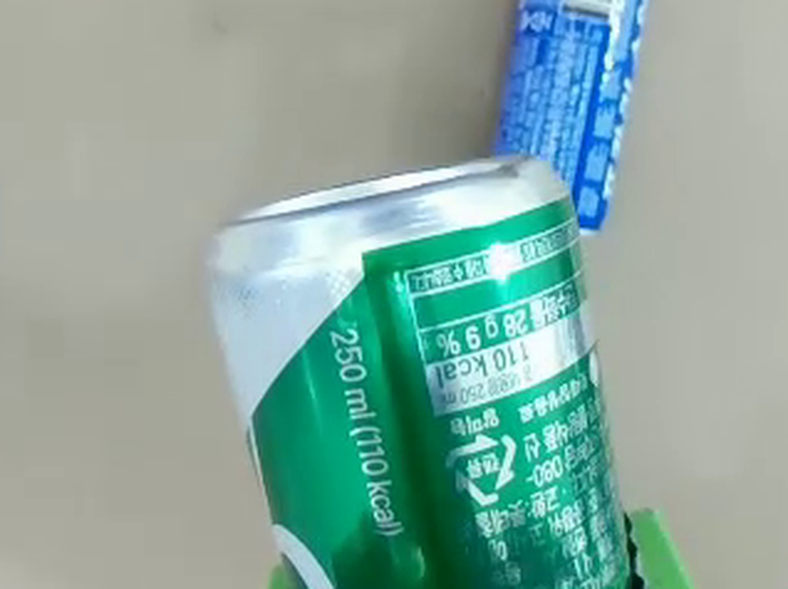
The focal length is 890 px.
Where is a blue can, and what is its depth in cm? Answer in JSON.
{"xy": [581, 63], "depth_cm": 34.0}
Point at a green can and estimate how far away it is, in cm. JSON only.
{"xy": [462, 540], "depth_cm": 11.0}
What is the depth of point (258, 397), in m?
0.11
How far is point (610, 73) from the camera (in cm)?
34.1
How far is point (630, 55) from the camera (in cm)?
34.5
